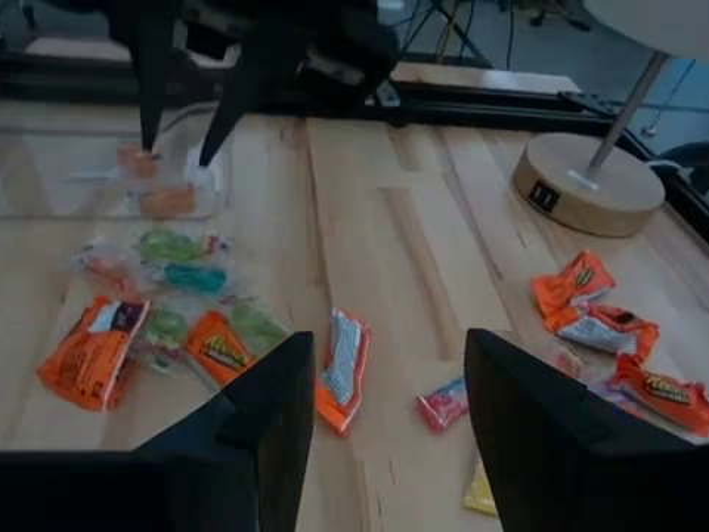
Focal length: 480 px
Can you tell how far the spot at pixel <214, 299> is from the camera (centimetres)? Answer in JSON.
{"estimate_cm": 33.2}
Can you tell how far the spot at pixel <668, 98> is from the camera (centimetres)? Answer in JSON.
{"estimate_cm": 314.4}
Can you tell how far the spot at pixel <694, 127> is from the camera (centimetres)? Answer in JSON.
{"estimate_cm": 287.8}
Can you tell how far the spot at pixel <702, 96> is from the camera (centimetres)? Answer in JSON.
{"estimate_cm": 322.0}
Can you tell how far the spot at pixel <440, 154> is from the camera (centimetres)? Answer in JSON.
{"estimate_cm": 53.4}
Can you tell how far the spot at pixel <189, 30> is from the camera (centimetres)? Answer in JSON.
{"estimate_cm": 24.3}
